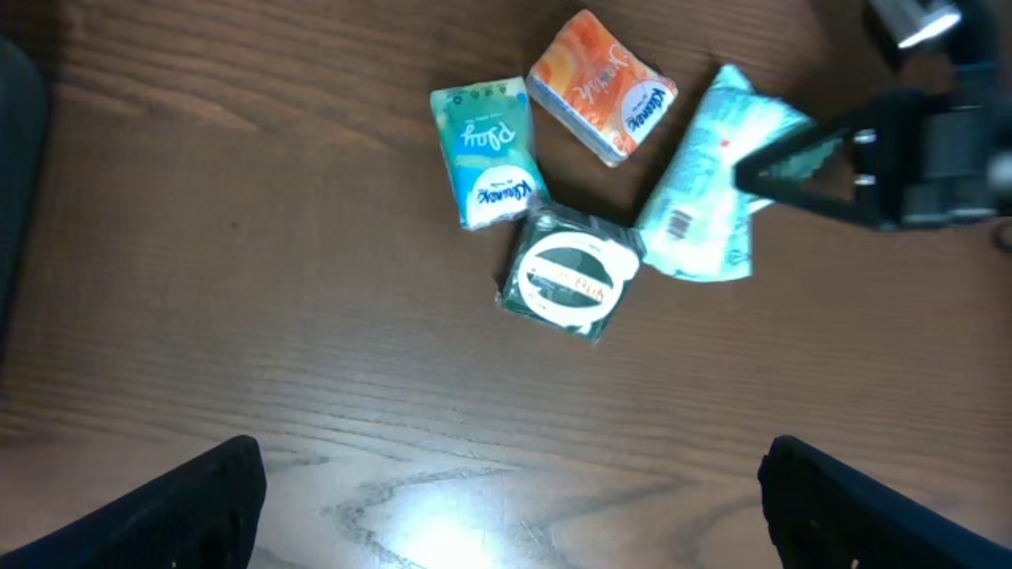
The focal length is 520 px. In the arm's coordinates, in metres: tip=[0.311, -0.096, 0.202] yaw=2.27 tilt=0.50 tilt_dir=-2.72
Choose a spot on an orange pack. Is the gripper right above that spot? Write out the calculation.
Orange pack: at (609, 97)
Spot straight below the gripper: (455, 349)
Gap right in the picture ≈ 0.081 m
Gap up in the picture ≈ 0.143 m
Picture right, in the arm's axes = (cos(yaw), sin(yaw)) = (cos(2.27), sin(2.27)) = (-0.644, 0.765)
Picture up, in the arm's axes = (-sin(yaw), cos(yaw)) = (-0.765, -0.644)
Move = gap right × picture right + gap up × picture up = 0.081 × (-0.644, 0.765) + 0.143 × (-0.765, -0.644) = (-0.162, -0.030) m
Goal = tip + move = (0.311, -0.096) + (-0.162, -0.030) = (0.149, -0.126) m
Distance to move = √((-0.162)² + (-0.030)²) = 0.165 m
Lined up (within 0.02 m)? 0.165 ≥ 0.02, so no
